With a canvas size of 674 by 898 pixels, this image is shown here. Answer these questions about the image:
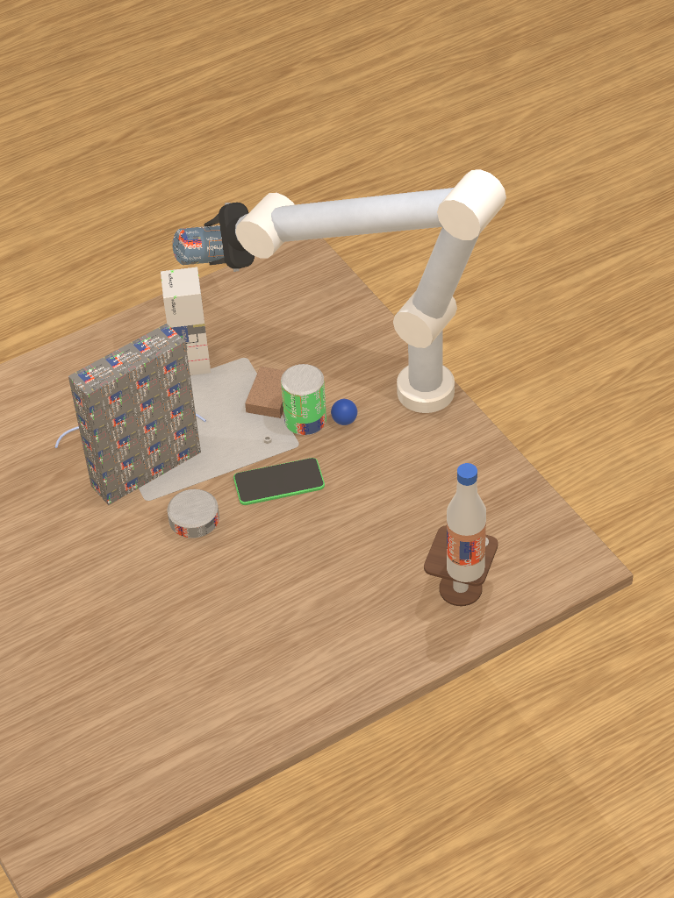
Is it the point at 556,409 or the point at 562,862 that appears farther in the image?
the point at 556,409

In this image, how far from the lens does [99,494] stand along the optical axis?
323.6cm

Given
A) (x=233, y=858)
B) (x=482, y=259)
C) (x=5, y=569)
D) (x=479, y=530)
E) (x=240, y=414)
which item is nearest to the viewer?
(x=479, y=530)

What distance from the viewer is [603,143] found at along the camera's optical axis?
4.970m

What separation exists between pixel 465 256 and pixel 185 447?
59.8 cm

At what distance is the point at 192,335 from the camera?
3352mm

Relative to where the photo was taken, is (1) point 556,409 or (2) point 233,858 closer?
(2) point 233,858

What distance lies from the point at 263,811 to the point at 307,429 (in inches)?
32.49

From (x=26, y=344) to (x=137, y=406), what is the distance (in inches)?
59.27

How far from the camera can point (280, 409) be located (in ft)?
10.933

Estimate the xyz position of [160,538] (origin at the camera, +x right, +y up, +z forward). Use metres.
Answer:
(-0.296, -0.151, 3.173)

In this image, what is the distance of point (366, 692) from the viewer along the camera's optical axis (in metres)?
2.949

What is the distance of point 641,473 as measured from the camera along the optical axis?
13.778 ft

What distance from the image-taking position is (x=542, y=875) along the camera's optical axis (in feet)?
11.634

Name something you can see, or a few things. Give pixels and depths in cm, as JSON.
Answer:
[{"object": "can", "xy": [193, 513], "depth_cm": 316.1}]

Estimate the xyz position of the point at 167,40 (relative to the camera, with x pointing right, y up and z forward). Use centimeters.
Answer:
(-47.9, 115.3, 534.9)

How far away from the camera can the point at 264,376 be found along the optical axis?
3.381 meters

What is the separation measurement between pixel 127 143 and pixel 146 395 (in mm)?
2081
